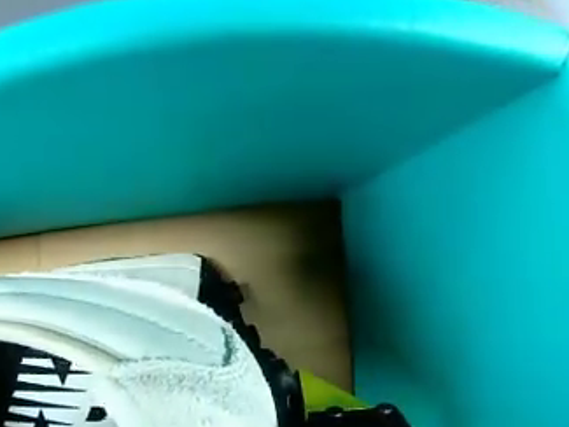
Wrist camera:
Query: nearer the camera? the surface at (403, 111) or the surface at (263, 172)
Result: surface at (403, 111)
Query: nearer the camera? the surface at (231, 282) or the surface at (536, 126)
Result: surface at (536, 126)
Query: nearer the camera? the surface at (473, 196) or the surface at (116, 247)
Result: surface at (473, 196)
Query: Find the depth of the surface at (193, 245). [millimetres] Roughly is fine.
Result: 163
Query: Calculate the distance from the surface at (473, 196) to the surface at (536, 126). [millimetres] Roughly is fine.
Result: 25
